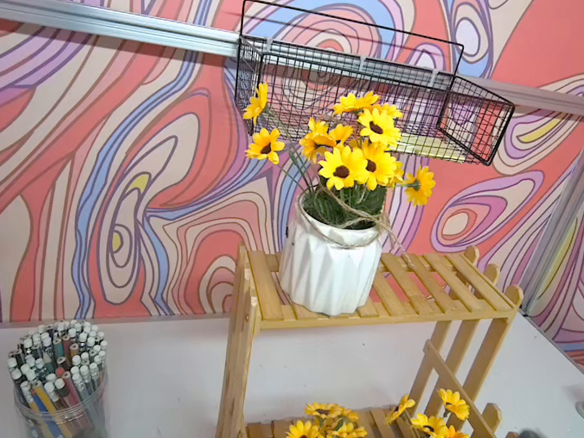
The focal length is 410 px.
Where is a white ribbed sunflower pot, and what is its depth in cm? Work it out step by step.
Position in the image: (325, 271)
Opposite edges: (281, 258), (374, 275)
Apparent size = √((374 - 281)² + (275 - 258)²) = 95 px
Actual size ≈ 8.4 cm
Depth = focal length × actual size / apparent size = 410 × 8.4 / 95 = 36.3 cm
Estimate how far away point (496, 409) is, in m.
0.458
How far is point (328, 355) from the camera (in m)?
0.729
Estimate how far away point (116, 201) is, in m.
0.650
